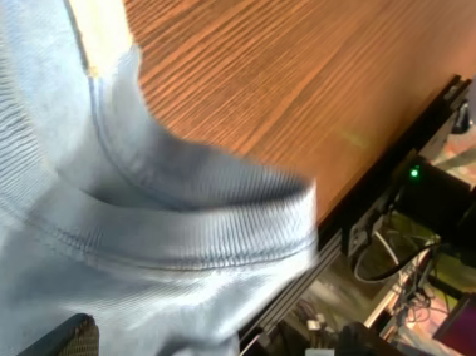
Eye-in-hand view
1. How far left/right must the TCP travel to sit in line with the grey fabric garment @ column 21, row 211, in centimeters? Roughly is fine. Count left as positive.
7
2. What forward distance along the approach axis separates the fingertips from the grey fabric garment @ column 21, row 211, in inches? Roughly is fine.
2
